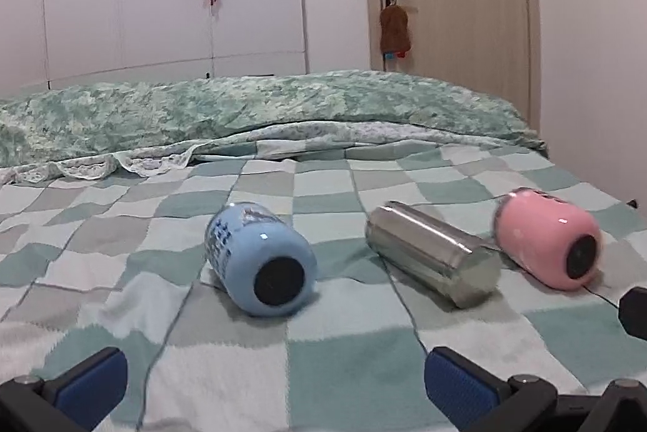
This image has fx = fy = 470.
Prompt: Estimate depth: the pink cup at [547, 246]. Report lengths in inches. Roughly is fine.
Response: 14 in

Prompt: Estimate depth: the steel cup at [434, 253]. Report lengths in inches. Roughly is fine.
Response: 15 in

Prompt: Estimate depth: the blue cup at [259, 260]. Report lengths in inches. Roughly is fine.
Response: 14 in

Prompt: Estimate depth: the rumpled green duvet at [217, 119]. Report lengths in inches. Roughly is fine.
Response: 38 in

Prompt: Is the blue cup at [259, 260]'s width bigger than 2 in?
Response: yes

